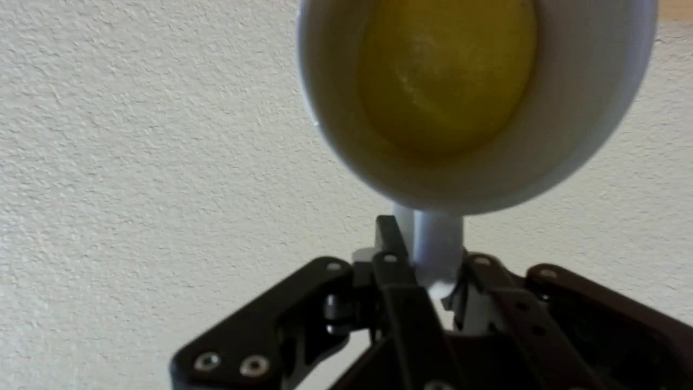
At what distance from the camera does the point at (252, 303) appear?

About 102 millimetres.

Order the point at (540, 316) and the point at (215, 69) by distance to the camera: which is closest?

The point at (540, 316).

How far apart are the point at (215, 69) and the point at (101, 64) in real space, point to point?

About 97 millimetres.

What is the distance between the camera and the point at (617, 149)?

About 457 millimetres.

At what distance from the camera does the point at (182, 26) appear?

About 370 millimetres.

Please give distance of the point at (182, 26) from the point at (253, 121).

About 106 millimetres.

